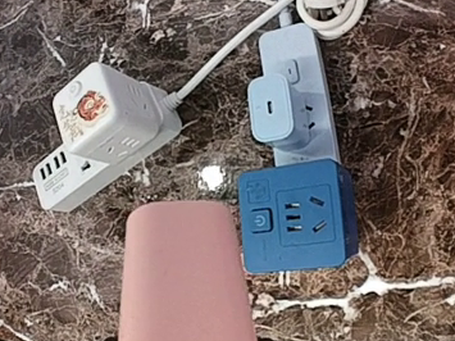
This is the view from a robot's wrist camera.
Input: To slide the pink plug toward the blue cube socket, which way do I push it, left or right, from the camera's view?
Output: right
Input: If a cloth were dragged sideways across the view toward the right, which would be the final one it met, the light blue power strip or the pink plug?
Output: the light blue power strip
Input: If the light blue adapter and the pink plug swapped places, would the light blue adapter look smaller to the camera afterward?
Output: no
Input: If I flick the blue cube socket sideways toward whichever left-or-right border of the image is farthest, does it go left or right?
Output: left
